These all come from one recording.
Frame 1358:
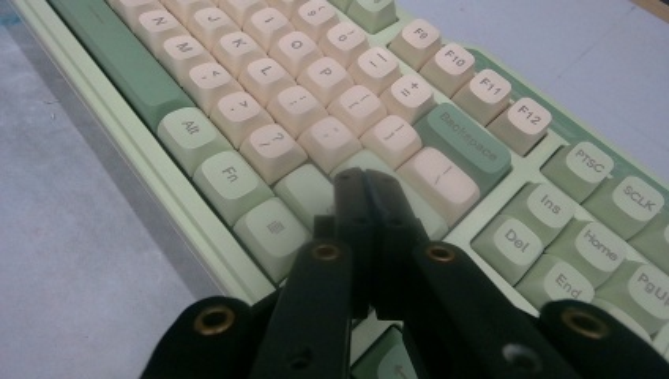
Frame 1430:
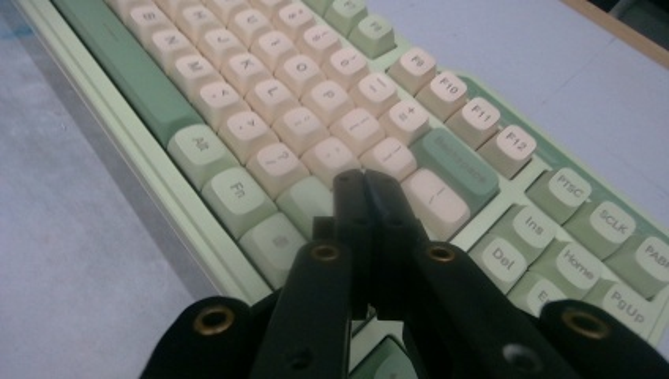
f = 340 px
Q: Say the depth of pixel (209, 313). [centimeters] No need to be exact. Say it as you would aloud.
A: Six centimetres.
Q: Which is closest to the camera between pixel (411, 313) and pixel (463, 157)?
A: Pixel (411, 313).
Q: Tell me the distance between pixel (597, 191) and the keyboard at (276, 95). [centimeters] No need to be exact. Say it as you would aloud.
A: Fourteen centimetres.
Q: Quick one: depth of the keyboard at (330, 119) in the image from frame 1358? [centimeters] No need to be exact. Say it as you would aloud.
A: Thirteen centimetres.
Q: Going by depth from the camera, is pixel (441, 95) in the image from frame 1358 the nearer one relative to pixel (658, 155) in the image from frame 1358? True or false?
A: True.
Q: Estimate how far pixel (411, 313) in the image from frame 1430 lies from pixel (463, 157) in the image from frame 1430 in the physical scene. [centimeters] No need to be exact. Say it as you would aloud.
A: Eight centimetres.
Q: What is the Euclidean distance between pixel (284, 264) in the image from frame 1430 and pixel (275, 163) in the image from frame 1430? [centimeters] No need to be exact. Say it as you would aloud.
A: Four centimetres.
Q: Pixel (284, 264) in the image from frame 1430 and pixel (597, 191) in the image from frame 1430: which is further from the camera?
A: Pixel (597, 191) in the image from frame 1430.
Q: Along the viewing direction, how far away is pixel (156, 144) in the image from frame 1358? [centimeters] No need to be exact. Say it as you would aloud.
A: Twelve centimetres.
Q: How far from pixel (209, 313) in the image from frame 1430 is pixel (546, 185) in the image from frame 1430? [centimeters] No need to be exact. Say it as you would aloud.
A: Thirteen centimetres.
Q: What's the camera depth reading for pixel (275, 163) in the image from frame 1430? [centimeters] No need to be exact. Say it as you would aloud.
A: Twelve centimetres.
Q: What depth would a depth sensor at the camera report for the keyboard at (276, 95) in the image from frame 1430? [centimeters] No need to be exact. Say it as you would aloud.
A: Fourteen centimetres.
